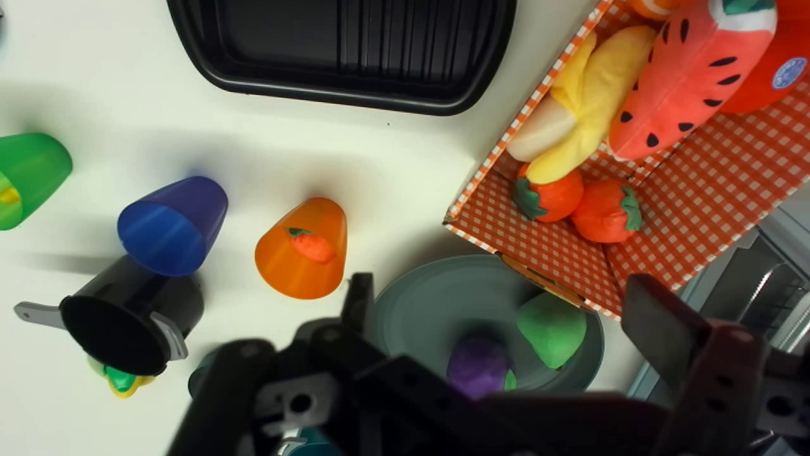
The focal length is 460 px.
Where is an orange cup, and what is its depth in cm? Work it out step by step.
Pixel: (297, 278)
Edges: (274, 288), (345, 216)
Span in pixels = √((345 − 274)² + (288 − 216)²) = 101 px
Physical span ≈ 9.2 cm
Depth = focal length × physical span ÷ span in pixels = 460 × 9.2 ÷ 101 = 41.9 cm
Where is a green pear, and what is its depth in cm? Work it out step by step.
Pixel: (554, 329)
Edges: (535, 298), (575, 352)
Span in pixels = √((575 − 535)² + (352 − 298)²) = 67 px
Physical span ≈ 6.0 cm
Depth = focal length × physical span ÷ span in pixels = 460 × 6.0 ÷ 67 = 41.2 cm
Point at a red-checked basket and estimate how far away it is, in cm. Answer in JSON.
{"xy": [538, 254], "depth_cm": 36.5}
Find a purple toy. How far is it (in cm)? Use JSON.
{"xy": [477, 367], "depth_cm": 46.7}
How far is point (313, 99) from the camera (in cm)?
38.7
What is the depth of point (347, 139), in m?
0.42
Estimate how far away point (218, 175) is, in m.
0.45
